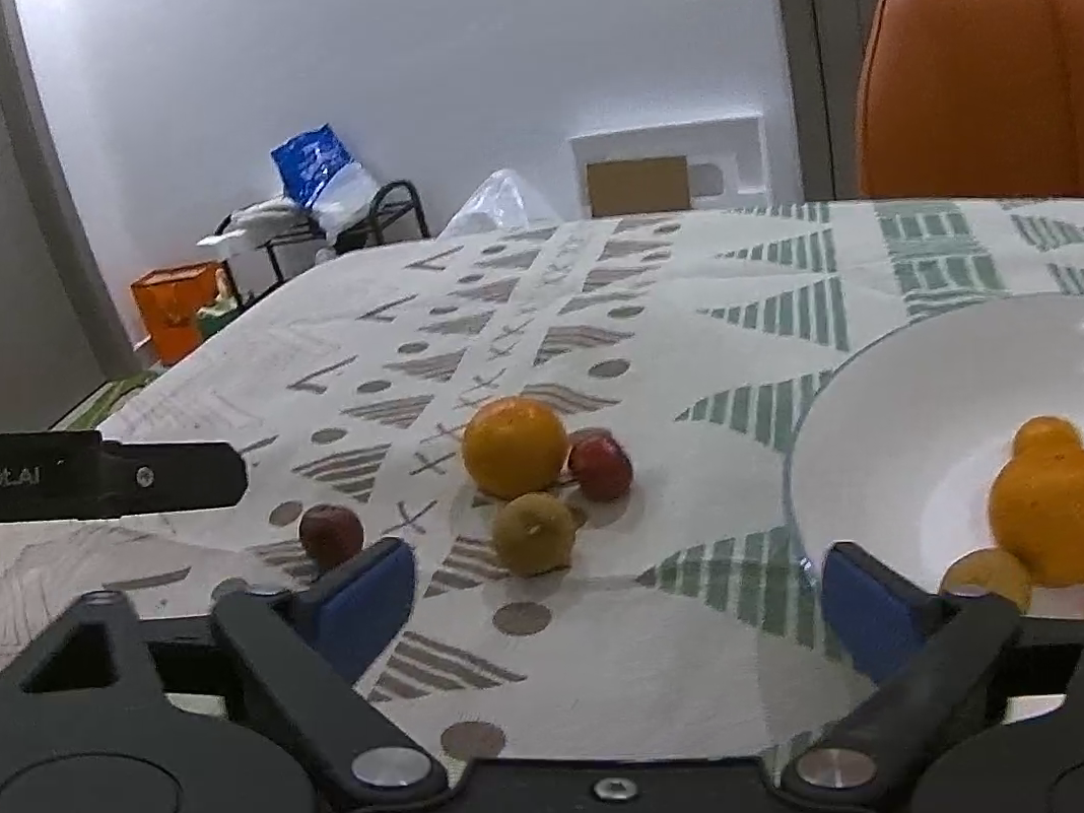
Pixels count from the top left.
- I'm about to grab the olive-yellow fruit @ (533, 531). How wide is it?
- 28 millimeters
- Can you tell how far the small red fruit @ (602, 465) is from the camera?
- 270 millimeters
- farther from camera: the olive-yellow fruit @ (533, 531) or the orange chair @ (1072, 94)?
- The orange chair
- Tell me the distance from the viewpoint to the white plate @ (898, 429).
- 245 millimeters
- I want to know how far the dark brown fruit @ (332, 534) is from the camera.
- 264 millimeters
